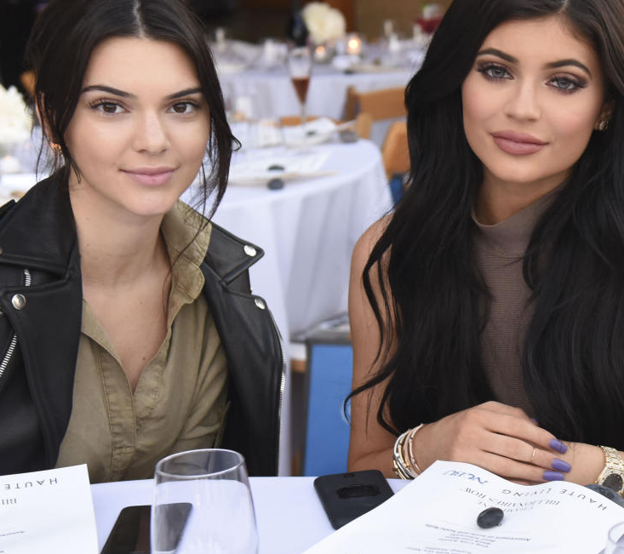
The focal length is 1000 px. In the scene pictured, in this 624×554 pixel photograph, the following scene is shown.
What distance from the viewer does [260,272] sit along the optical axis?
2657 mm

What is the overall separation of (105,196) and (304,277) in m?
1.29

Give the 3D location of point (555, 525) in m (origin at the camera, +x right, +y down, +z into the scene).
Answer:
(0.26, 0.27, 1.08)

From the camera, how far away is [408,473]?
155cm

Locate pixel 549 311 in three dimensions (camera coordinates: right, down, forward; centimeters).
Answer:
(39, 6, 164)

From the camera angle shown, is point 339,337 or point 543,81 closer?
point 543,81

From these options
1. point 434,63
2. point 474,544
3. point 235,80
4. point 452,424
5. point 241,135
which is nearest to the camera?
point 474,544

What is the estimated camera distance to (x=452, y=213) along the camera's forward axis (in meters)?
1.79

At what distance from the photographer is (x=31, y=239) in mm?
1626

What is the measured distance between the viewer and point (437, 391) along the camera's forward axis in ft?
5.67

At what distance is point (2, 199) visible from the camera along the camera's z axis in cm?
259

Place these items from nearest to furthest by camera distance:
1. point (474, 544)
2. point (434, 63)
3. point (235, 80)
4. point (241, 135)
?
point (474, 544) → point (434, 63) → point (241, 135) → point (235, 80)

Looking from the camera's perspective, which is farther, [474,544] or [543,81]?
[543,81]

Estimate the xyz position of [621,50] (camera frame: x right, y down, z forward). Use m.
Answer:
(0.50, -0.36, 1.60)

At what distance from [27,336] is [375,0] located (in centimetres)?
773

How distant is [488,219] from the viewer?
181 centimetres

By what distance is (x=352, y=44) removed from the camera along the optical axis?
5429 millimetres

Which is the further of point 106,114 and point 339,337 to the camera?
point 339,337

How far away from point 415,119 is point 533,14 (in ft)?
1.06

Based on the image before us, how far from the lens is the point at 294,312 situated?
2.96 metres

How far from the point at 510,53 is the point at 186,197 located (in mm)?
1199

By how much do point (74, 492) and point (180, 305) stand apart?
567 millimetres

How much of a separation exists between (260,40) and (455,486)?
28.2 ft
